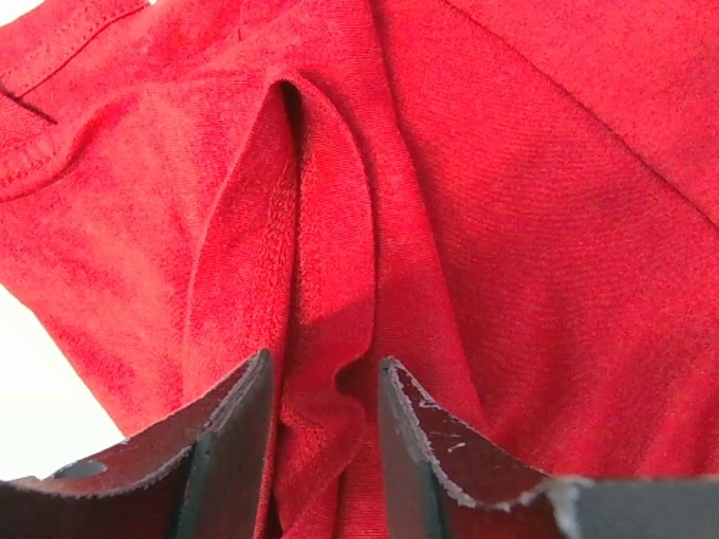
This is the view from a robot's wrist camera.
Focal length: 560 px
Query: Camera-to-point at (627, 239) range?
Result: 15.5 cm.
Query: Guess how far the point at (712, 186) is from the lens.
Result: 15.0 cm.
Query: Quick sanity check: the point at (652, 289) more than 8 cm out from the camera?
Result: Yes.
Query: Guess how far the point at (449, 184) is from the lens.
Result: 16.0 cm.
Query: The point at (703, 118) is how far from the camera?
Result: 15.0 cm.
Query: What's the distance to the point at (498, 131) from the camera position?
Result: 15.7 cm.
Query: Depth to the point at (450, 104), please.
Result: 15.8 cm.
